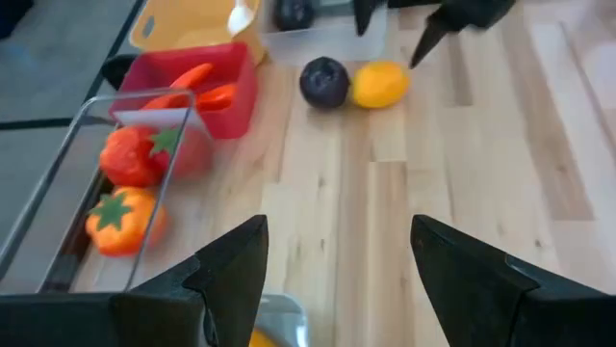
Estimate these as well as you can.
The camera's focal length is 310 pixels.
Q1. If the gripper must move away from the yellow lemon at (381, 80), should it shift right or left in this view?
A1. left

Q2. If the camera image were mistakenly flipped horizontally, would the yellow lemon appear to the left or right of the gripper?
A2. left

